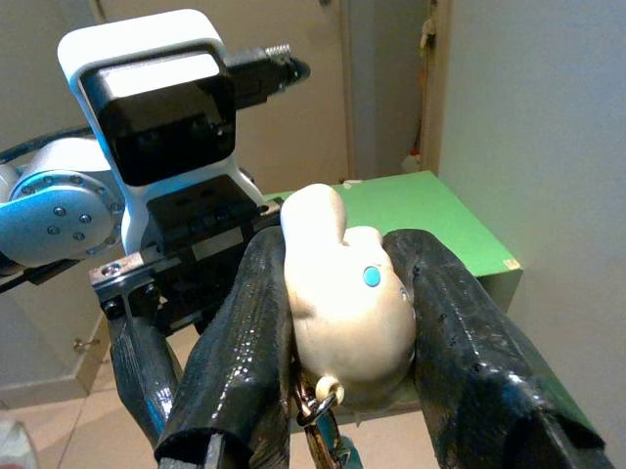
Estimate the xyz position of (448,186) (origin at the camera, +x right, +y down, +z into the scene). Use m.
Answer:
(0.355, -0.111, 0.977)

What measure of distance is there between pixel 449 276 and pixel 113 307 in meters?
0.11

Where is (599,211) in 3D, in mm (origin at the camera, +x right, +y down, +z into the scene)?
(414, -27, 547)

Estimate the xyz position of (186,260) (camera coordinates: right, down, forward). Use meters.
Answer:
(-0.043, 0.011, 0.143)

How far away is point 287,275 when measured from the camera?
0.254 ft

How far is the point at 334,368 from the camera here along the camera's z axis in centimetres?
7.0

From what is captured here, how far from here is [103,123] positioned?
11.1 cm

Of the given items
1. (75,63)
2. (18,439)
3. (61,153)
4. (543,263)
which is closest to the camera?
(75,63)

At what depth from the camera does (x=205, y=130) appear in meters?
0.13

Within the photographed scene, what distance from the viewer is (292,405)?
71mm

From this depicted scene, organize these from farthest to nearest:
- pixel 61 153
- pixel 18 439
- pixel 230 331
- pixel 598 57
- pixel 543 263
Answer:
pixel 18 439 > pixel 543 263 > pixel 598 57 > pixel 61 153 > pixel 230 331

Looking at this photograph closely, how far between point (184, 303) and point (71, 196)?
9.8 cm

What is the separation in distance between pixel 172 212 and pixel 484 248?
2.596 feet

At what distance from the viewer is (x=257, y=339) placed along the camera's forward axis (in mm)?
62

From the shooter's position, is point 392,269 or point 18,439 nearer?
point 392,269

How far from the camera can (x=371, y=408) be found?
0.08m

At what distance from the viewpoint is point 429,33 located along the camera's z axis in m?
1.22

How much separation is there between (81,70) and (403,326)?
0.11 metres

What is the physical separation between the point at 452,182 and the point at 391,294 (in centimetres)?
95.8

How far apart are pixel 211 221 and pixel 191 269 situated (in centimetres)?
1.9

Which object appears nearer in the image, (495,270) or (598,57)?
(598,57)

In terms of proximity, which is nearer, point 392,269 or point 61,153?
point 392,269

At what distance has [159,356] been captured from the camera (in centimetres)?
12.2
